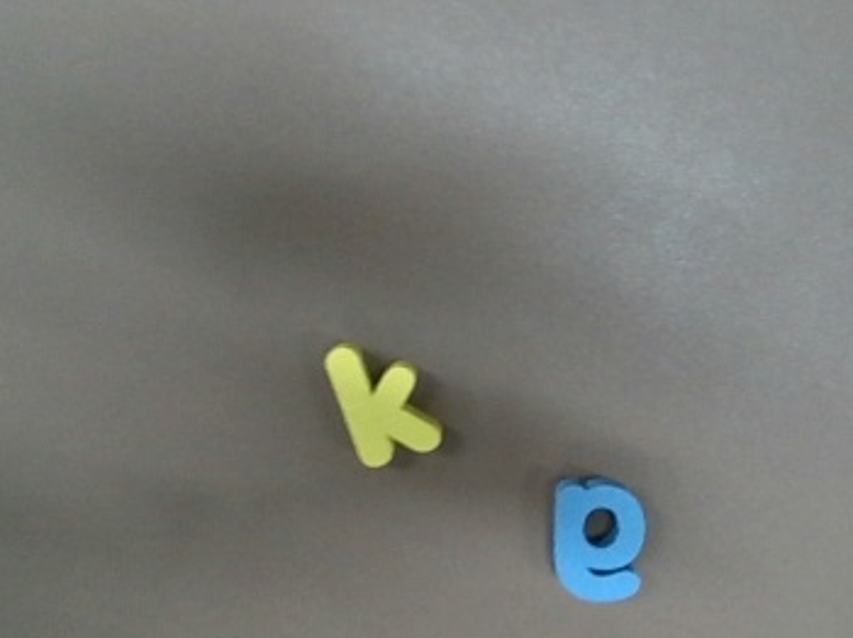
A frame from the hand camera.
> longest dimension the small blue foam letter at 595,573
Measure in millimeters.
34 millimeters
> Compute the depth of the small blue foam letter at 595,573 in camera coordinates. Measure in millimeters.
257 millimeters
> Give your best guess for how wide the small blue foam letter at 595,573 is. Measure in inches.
1.0 inches
